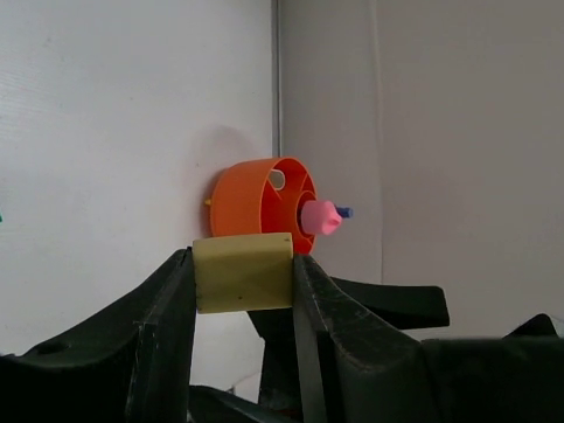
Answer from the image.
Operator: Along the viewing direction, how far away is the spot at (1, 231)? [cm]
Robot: Approx. 37.1 centimeters
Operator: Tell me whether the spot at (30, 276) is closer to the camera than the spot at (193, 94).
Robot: Yes
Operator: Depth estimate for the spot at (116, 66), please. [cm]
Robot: Approx. 47.2 centimeters
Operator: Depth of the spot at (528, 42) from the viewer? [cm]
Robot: Approx. 63.5 centimeters
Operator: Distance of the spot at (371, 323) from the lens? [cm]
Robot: Approx. 8.8 centimeters
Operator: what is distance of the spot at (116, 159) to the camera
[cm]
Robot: Approx. 47.2 centimeters
